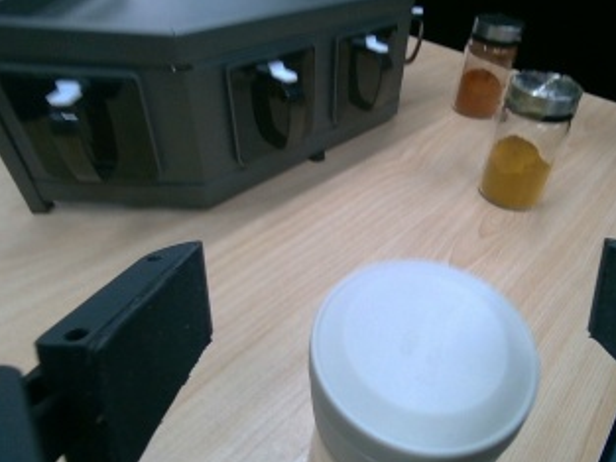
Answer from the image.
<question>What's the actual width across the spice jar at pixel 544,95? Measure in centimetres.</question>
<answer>about 5.6 centimetres</answer>
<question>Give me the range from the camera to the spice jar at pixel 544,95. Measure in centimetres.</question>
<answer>about 33.2 centimetres</answer>
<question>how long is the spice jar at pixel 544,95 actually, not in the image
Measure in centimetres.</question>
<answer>about 11.7 centimetres</answer>
